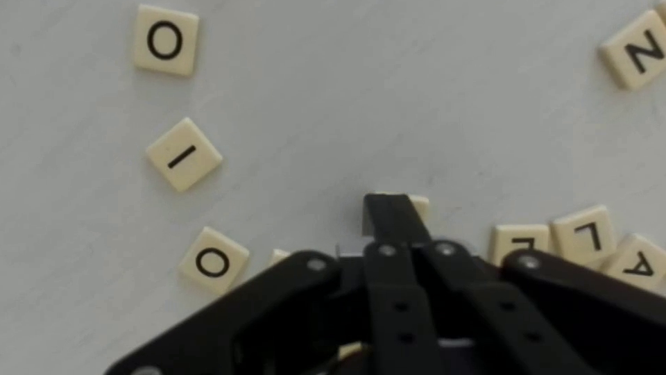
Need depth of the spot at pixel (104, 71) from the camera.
Estimated at 15.6 cm.
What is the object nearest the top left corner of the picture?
It is a cream-colored letter tile with an O on it.
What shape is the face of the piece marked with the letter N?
The face of the piece marked N is square.
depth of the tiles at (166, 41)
15.2 cm.
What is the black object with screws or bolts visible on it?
A robot gripper
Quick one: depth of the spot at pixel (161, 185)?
The camera is 16.8 cm from the spot at pixel (161, 185).
